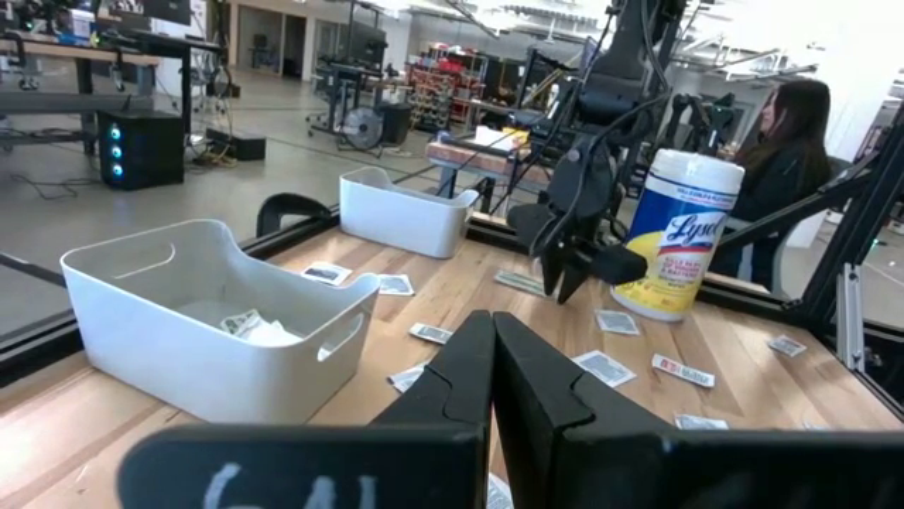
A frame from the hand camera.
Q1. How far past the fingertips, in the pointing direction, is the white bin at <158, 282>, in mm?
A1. 262 mm

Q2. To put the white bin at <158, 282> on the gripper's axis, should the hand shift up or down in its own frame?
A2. down

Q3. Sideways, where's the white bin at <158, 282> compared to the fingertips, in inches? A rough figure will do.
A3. 10 in to the left

